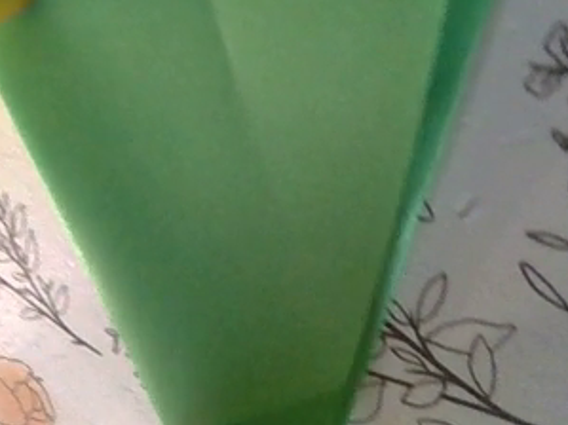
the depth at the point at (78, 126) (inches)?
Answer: about 3.5 inches
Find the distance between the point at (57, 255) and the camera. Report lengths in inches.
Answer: about 3.9 inches
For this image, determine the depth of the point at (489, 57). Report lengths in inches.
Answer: about 2.7 inches
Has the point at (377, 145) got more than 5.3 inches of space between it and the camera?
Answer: no
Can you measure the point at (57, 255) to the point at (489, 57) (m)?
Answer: about 0.062 meters
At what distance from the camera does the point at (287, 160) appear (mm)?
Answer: about 78 millimeters
